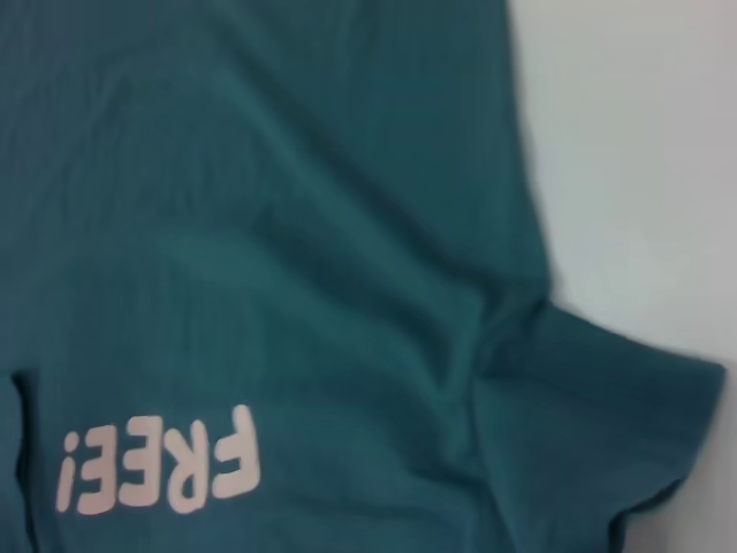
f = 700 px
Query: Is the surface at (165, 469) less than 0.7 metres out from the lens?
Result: yes
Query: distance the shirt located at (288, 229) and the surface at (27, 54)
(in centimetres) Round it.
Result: 39 centimetres
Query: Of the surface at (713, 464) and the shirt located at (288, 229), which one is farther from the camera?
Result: the shirt located at (288, 229)
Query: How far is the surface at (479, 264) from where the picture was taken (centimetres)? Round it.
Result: 34 centimetres
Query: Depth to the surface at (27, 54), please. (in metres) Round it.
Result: 0.64 metres
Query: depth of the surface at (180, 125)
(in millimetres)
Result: 494 millimetres
